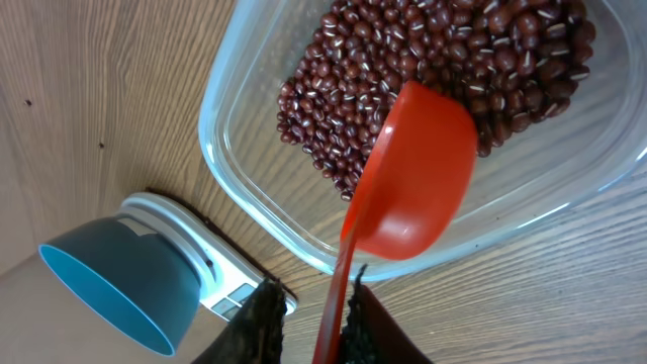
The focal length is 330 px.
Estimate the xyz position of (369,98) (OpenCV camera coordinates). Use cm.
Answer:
(2.3, -3.8, 15.4)

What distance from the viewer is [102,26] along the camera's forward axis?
0.25m

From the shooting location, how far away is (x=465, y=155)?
4.48 inches

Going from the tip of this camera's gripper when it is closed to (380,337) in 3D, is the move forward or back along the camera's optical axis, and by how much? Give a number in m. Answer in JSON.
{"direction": "back", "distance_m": 0.032}

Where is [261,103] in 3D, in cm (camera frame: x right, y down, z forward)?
(-4.0, -5.1, 21.9)

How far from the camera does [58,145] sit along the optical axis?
1.347 ft

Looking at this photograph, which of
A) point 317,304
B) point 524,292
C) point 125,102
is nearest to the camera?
point 524,292

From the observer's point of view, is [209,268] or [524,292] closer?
[524,292]

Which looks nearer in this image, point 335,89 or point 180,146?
point 335,89

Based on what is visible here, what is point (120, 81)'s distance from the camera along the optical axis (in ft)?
0.91

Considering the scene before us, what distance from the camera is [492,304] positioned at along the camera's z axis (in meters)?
0.24

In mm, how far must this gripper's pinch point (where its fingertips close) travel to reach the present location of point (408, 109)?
67

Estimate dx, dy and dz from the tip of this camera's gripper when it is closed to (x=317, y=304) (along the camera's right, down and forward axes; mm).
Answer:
(-3, 97, 254)

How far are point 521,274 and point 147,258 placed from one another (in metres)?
0.30

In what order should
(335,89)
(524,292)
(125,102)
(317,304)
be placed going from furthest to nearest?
(317,304), (125,102), (524,292), (335,89)

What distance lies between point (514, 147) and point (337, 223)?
137 millimetres

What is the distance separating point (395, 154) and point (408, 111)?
0.050ft

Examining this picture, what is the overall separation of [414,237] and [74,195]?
0.55 metres

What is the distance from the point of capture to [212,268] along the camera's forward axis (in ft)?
1.16

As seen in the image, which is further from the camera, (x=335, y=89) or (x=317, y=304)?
(x=317, y=304)

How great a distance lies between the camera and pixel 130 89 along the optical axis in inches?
10.95

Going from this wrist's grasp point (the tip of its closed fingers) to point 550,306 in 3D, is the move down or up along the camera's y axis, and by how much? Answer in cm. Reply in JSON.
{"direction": "down", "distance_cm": 4.8}

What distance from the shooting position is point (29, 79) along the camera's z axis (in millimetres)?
347

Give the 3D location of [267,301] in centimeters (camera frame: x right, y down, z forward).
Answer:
(-1.3, 2.9, 7.9)

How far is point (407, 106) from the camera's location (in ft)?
0.36

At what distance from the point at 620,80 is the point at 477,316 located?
0.19 m

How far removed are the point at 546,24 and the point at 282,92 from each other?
4.51 inches
